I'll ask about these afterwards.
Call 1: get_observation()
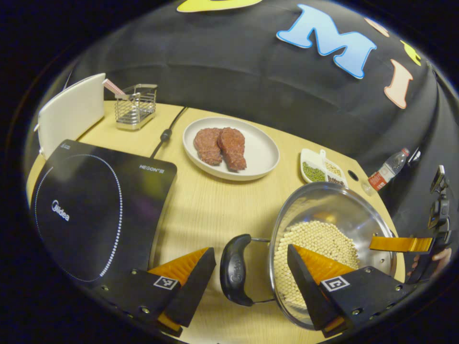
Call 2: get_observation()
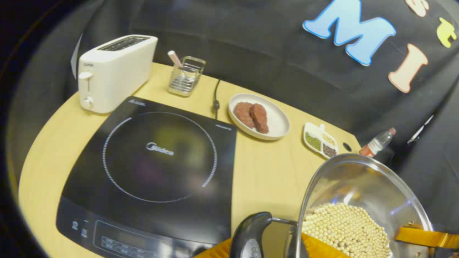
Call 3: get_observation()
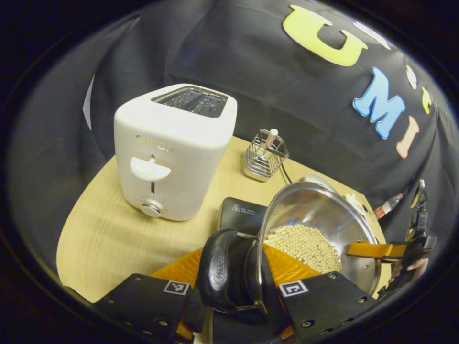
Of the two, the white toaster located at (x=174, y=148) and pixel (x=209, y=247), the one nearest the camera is pixel (x=209, y=247).
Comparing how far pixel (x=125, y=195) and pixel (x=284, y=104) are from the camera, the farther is pixel (x=284, y=104).
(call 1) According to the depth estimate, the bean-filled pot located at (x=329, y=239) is 20.3 centimeters from the camera.
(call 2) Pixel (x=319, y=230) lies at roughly 15.2 centimeters from the camera.
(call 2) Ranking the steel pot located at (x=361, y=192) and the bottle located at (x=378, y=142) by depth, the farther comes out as the bottle.
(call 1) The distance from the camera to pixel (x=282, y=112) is 47.9 centimeters.
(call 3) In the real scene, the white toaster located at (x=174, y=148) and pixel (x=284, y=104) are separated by 45.6 centimeters, point to point.
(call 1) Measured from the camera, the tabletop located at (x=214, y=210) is 21.4 centimeters away.
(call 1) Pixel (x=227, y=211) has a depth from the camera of 21.7 centimeters.
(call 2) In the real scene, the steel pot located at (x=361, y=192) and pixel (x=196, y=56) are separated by 71.3 centimeters, point to point.
